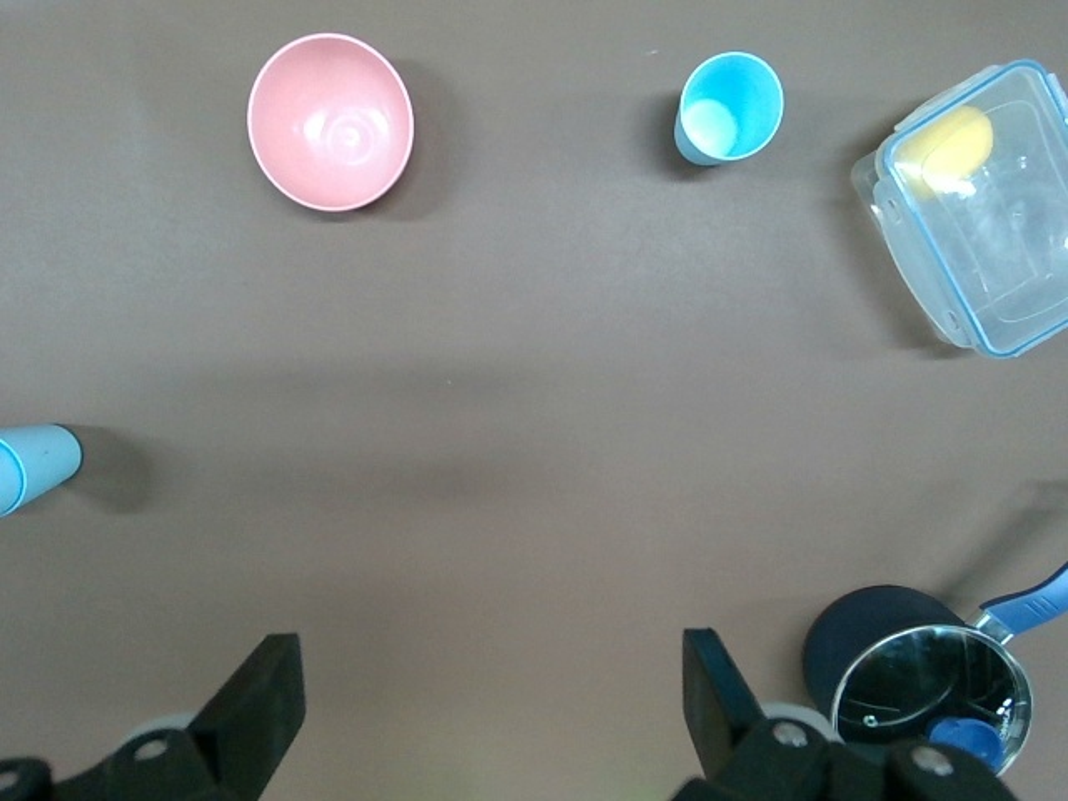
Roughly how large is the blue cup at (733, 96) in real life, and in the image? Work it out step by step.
True size ≈ 9.5 cm
Edge pixels: (720, 162), (742, 52)
Size in the image = √((742 - 720)² + (162 - 52)²) = 112 px
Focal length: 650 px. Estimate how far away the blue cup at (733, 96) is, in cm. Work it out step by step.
Depth = focal length × true size / size in the image = 650 × 9.5 / 112 = 55.1 cm
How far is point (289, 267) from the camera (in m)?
0.59
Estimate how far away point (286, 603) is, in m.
0.65
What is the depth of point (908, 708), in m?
0.60
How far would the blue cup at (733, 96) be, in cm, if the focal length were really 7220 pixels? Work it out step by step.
Depth = focal length × true size / size in the image = 7220 × 9.5 / 112 = 612.4 cm
